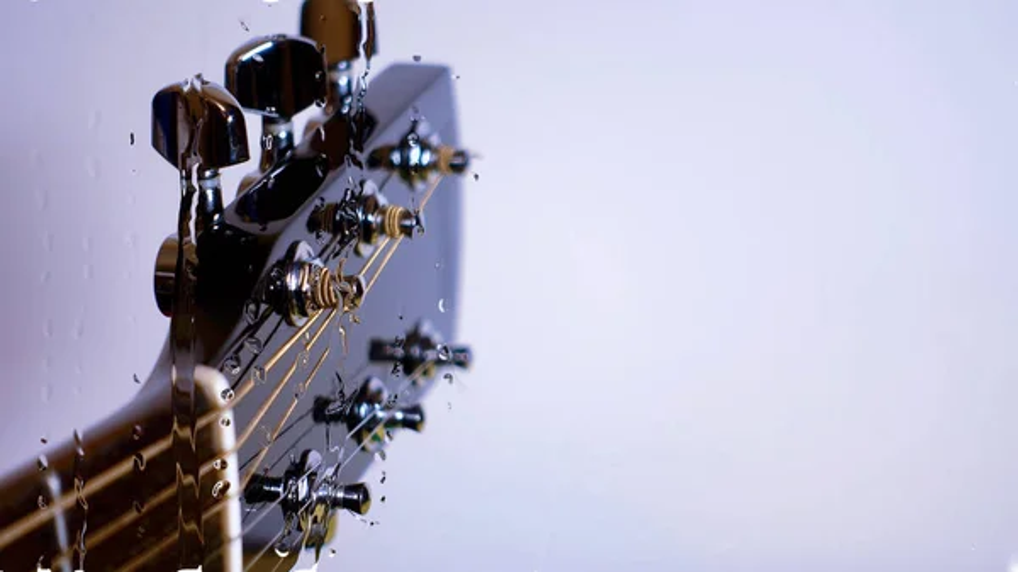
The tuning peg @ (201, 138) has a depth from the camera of 31.9 centimetres.
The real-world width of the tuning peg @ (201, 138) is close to 1.9 centimetres.
